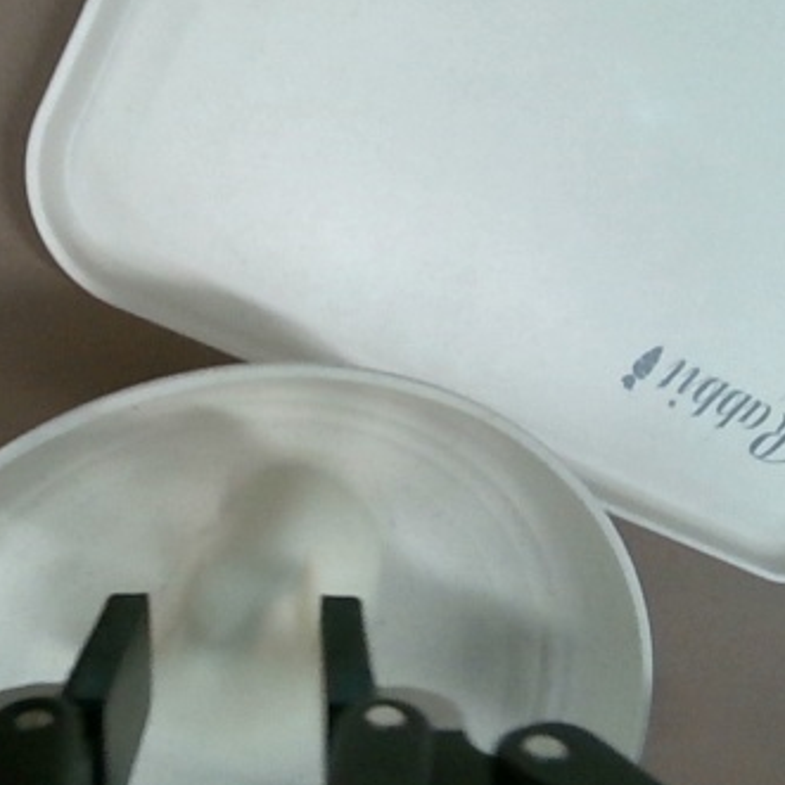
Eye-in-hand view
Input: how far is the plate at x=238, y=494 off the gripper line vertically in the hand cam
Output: Up: 22mm.
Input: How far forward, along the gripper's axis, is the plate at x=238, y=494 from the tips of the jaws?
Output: 48mm.
